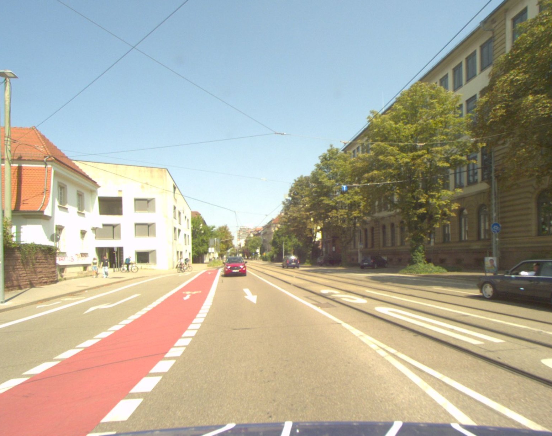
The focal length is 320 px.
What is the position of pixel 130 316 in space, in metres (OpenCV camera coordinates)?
(-4.42, 3.03, 9.76)

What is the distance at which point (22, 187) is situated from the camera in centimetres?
2149

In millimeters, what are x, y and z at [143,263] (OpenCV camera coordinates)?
(-17428, 6251, 43332)

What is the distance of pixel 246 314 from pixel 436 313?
5.30 m

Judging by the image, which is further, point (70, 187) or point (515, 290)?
point (70, 187)

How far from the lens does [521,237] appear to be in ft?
71.6

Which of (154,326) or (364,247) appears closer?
(154,326)

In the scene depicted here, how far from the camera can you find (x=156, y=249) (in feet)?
144

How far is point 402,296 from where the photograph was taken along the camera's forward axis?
12.1 m

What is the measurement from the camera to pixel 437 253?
30951 mm

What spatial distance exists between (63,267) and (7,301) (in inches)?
408

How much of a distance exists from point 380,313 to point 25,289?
18.6m

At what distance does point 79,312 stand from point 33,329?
2.52 m

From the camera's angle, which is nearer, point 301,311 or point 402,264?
point 301,311

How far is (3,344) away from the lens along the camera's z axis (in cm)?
708

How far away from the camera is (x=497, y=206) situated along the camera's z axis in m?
23.3

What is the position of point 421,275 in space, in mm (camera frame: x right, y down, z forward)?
(10658, 4199, 22856)

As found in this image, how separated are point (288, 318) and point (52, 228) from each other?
2089cm

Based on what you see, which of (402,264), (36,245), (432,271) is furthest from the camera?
(402,264)

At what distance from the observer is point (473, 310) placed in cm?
859

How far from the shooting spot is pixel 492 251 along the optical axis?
78.7ft

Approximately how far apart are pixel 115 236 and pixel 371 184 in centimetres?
3490

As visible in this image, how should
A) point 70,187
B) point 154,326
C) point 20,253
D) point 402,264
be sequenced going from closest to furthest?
point 154,326 < point 20,253 < point 70,187 < point 402,264
